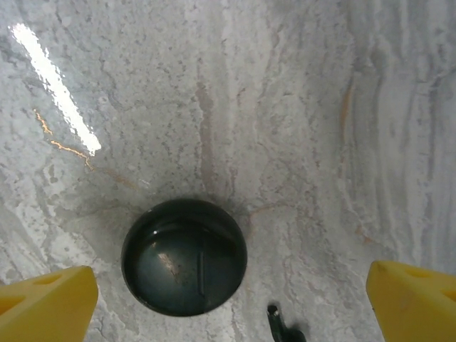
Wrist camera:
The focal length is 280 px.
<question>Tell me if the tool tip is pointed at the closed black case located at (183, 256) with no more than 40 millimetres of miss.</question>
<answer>Yep.</answer>
